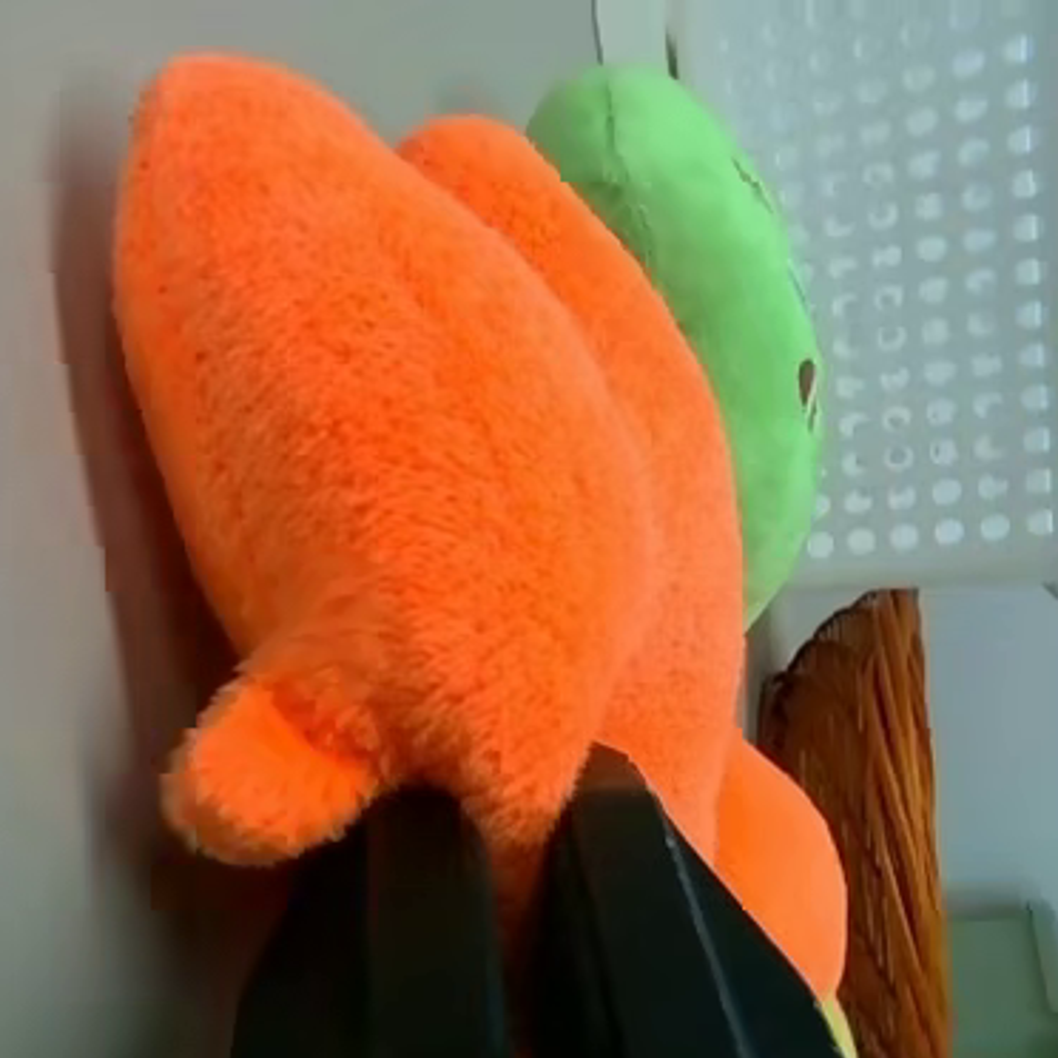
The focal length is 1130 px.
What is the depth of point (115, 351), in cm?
10.0
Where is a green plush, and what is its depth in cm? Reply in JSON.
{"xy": [621, 129], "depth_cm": 16.3}
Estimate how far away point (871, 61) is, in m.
0.392
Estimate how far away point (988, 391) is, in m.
0.395
